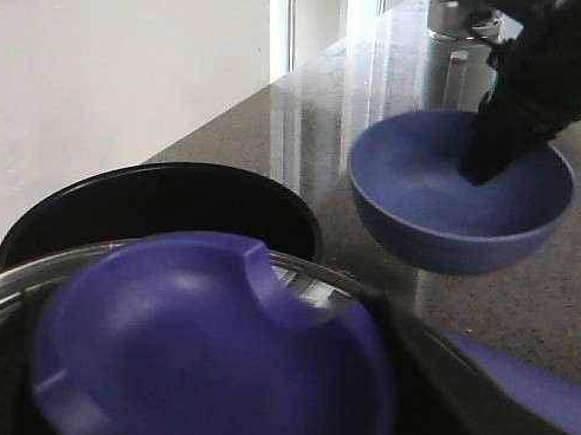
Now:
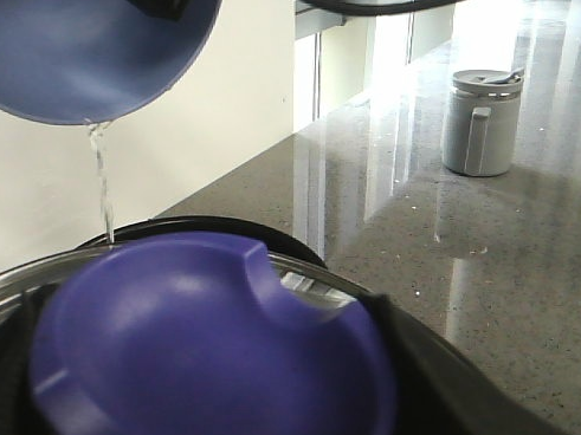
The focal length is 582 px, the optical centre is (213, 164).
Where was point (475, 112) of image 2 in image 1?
[453, 56]
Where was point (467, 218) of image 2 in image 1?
hidden
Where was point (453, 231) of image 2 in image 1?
hidden
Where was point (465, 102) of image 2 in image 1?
[443, 46]
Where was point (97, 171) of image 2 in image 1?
[68, 124]
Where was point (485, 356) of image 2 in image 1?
[464, 296]
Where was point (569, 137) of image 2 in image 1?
hidden
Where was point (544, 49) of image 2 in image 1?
out of view
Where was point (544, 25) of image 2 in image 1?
out of view
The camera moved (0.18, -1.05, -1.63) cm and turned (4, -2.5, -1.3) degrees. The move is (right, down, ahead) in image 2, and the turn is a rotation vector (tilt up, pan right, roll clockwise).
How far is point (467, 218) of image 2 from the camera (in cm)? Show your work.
In image 1: hidden, so can't triangulate
Depth by eye ≈ 67.0 cm
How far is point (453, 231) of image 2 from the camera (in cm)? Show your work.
In image 1: hidden, so can't triangulate
Depth by eye ≈ 64.7 cm
